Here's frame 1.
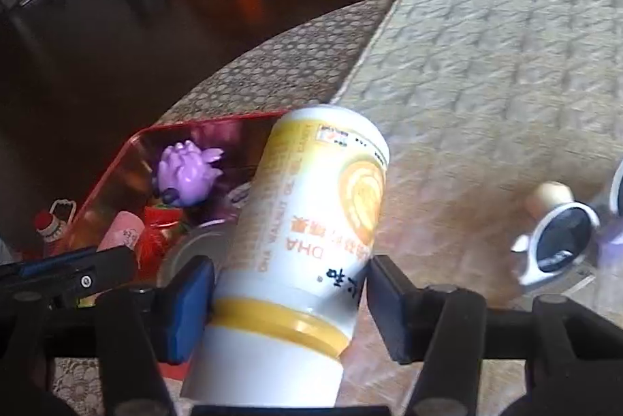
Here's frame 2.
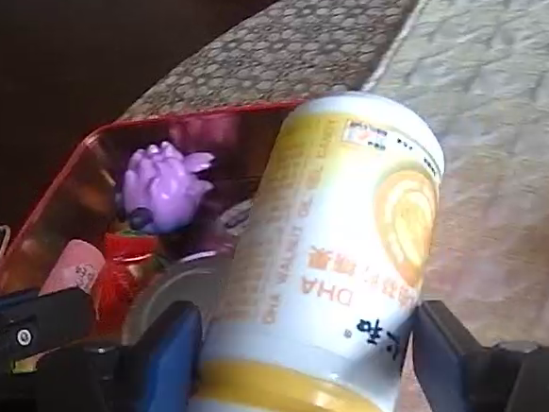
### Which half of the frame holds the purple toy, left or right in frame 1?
left

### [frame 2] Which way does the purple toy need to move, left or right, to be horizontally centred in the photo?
right

